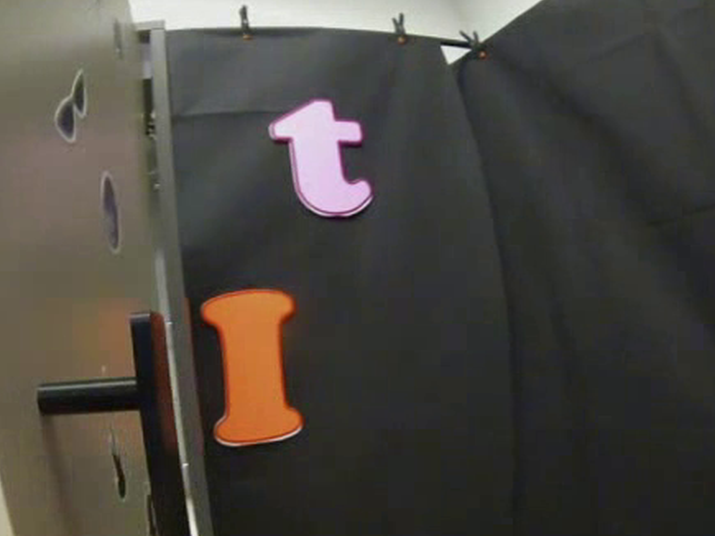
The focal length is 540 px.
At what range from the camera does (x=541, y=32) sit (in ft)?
3.710

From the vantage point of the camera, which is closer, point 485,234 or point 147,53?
point 147,53

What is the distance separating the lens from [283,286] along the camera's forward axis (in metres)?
0.973

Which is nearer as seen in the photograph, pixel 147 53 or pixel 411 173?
pixel 147 53

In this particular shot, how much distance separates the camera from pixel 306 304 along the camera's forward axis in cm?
98.0

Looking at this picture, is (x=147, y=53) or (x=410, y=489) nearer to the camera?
(x=147, y=53)

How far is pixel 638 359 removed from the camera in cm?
92.6

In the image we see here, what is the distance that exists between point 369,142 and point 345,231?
0.837 ft

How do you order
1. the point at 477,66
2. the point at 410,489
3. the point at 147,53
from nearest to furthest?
the point at 147,53, the point at 410,489, the point at 477,66

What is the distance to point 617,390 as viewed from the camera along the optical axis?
953 mm

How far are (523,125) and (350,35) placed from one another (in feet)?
1.605

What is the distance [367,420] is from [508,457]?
1.186ft

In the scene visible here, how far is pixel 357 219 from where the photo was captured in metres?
1.073

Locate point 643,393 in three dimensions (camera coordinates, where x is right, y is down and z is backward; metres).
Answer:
(0.577, 0.243, -0.904)

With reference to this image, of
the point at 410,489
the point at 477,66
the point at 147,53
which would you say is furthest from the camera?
the point at 477,66

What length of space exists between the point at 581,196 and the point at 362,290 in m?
0.536

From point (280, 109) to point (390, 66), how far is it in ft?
1.166

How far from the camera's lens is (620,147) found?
980 millimetres

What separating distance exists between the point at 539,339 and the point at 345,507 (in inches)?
22.79

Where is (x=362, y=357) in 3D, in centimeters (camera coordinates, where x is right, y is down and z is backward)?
(1.2, 19.2, -99.6)

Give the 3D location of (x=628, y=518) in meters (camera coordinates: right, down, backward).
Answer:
(0.586, 0.522, -0.855)

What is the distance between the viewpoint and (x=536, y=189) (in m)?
1.166

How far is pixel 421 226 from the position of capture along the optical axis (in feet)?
3.711
